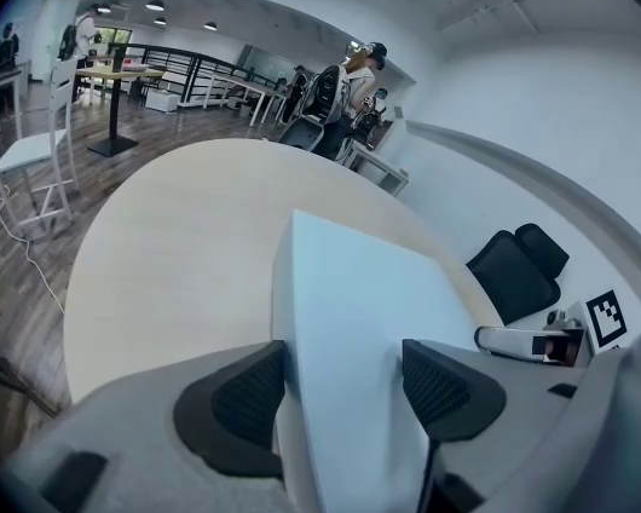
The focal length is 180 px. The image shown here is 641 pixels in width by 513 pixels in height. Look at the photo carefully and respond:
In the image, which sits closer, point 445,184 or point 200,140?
point 445,184

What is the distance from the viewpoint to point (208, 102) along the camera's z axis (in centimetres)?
281.5

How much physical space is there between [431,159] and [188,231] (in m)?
2.378

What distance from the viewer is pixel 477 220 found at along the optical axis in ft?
3.505

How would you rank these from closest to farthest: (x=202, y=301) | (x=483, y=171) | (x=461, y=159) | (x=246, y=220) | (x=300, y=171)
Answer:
(x=202, y=301) < (x=246, y=220) < (x=300, y=171) < (x=483, y=171) < (x=461, y=159)

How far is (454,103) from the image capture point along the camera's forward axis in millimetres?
1350

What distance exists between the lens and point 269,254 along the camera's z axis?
0.222m

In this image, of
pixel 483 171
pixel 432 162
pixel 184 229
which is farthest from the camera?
pixel 432 162

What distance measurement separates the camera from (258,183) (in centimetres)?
32.1

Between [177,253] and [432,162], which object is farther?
[432,162]

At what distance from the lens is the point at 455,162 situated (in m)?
1.384

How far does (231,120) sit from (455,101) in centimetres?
360.2

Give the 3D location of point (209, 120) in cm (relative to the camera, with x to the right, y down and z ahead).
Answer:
(-190.6, -222.6, 241.6)

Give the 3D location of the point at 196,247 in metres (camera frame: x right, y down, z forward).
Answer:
(-0.132, -0.009, 0.179)

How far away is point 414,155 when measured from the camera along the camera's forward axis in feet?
6.854

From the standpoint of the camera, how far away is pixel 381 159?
2.063 m

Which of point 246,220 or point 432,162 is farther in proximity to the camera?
point 432,162

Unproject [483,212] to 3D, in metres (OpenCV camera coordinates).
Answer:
(1.198, -0.327, 1.029)

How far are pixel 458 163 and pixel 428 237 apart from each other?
1413 millimetres

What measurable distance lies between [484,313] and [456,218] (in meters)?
1.170

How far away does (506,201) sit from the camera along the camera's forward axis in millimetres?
861

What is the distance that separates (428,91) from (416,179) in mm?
1655

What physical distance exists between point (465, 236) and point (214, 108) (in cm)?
485.4
